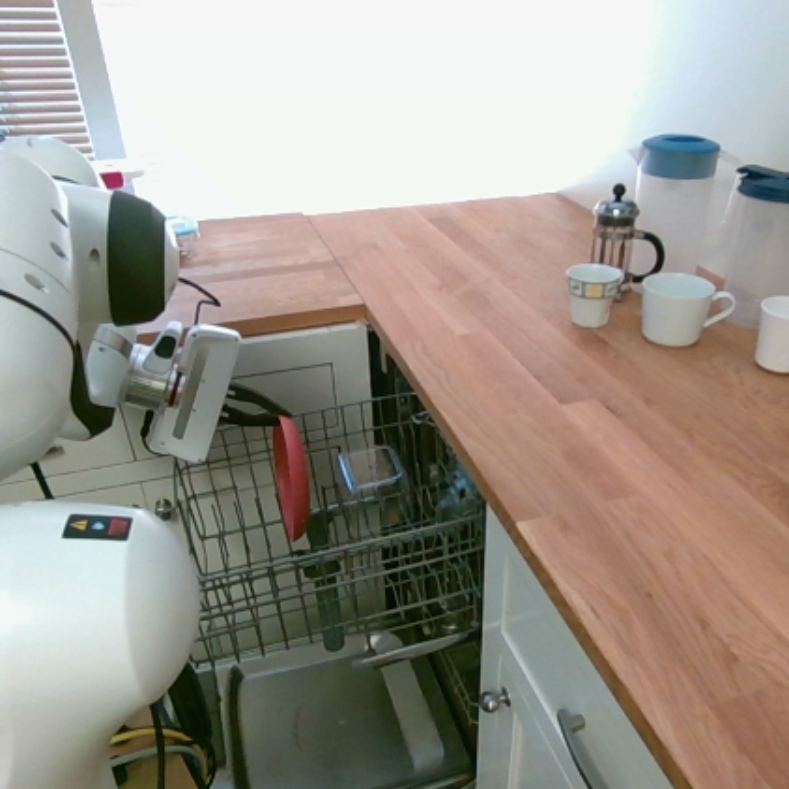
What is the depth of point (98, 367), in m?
0.88
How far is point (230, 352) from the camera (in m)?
1.03
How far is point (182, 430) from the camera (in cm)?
104.5
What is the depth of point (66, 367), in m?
0.77
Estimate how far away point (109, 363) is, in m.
0.89
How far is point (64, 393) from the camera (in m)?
0.80
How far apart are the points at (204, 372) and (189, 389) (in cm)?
3.3
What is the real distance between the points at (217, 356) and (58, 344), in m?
0.30
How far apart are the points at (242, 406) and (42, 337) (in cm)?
37.9
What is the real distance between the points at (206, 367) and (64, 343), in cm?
28.9
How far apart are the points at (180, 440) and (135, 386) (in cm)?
10.5
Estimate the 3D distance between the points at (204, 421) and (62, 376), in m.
0.29
